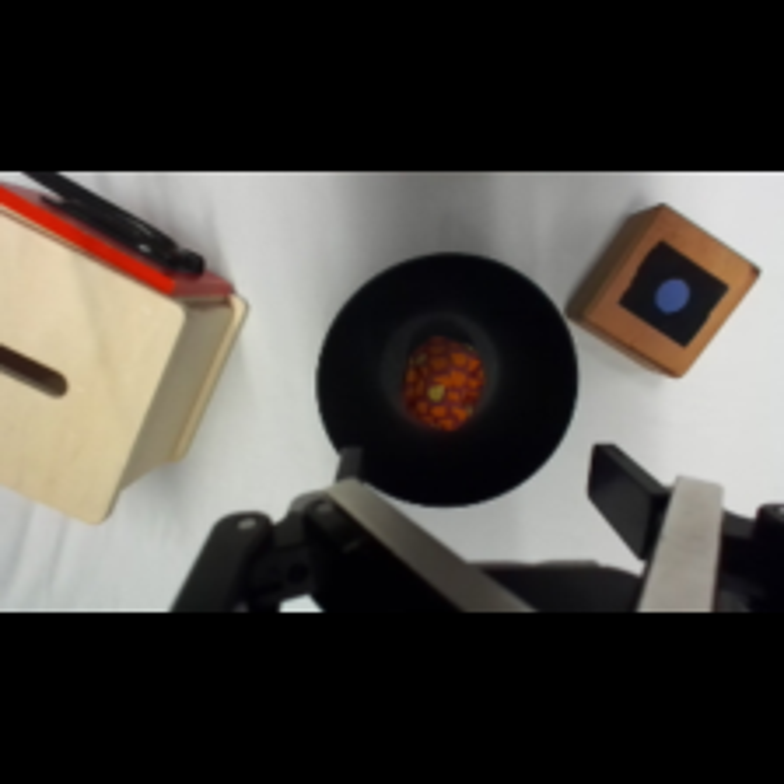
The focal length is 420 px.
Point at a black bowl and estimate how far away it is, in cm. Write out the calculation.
Pixel: (523, 344)
Edge pixels: (320, 381), (575, 381)
Apparent size = 575 - 320 = 255 px
Real size ≈ 17.3 cm
Depth = focal length · real size / apparent size = 420 · 17.3 / 255 = 28.5 cm
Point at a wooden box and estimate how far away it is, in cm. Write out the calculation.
Pixel: (666, 288)
Edge pixels: (606, 252), (715, 328)
Apparent size = √((715 - 606)² + (328 - 252)²) = 133 px
Real size ≈ 9.1 cm
Depth = focal length · real size / apparent size = 420 · 9.1 / 133 = 28.7 cm
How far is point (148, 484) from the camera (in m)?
0.37
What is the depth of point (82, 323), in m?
0.23
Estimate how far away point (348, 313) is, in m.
0.28
